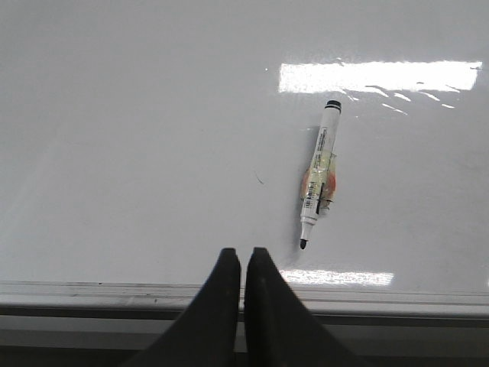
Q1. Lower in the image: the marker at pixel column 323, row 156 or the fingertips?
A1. the fingertips

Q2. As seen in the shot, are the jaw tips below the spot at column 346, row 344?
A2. no

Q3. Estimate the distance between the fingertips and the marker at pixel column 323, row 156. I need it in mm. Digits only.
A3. 231

